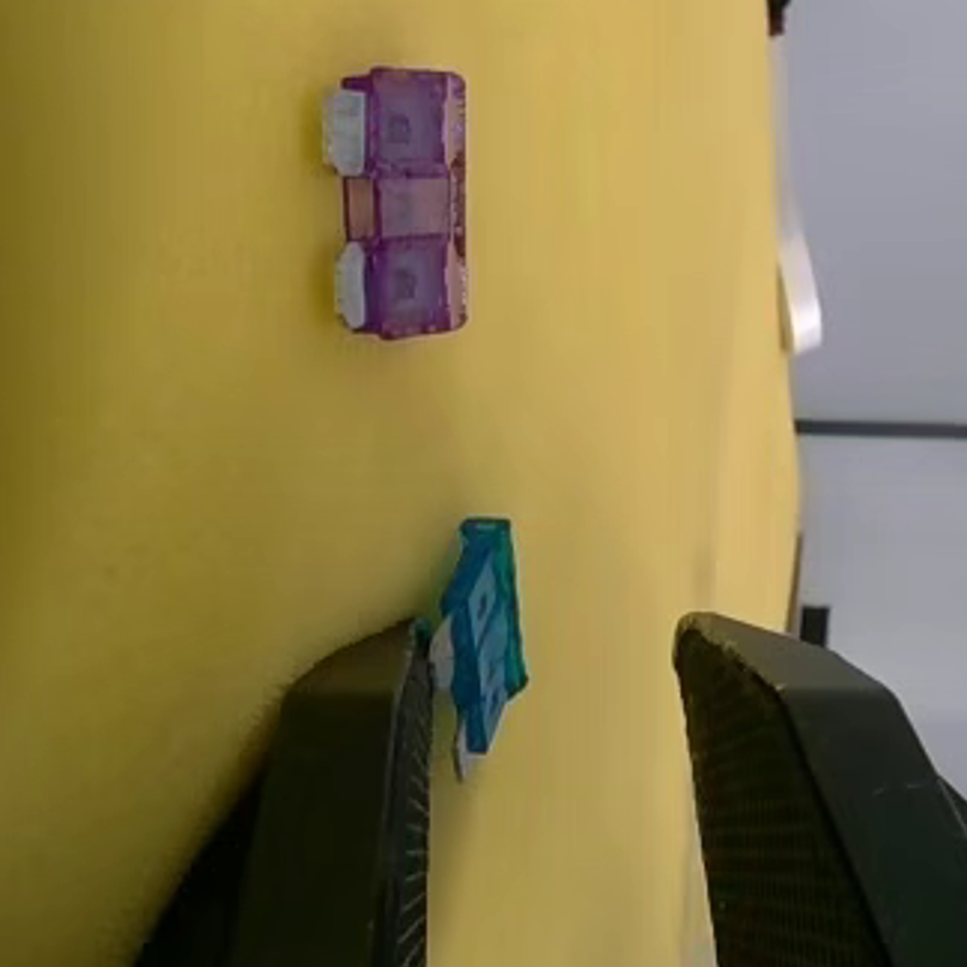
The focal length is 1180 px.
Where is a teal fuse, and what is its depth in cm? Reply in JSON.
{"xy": [484, 634], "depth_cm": 11.2}
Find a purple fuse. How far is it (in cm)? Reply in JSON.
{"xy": [398, 201], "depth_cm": 8.8}
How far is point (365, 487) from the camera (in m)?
0.10
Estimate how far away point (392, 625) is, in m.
0.10
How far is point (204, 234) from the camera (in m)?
0.07
